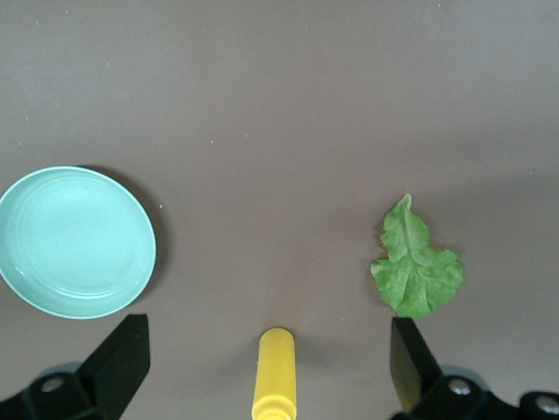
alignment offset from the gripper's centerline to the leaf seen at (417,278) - It's 7 inches right and 5 inches down in the gripper's frame.
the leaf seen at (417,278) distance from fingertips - 17 inches.
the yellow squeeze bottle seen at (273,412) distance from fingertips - 12 inches.
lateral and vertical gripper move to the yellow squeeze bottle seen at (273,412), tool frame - Left: 1 inch / down: 8 inches.
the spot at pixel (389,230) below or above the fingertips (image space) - Above.
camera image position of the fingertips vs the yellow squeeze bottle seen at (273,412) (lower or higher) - Higher.
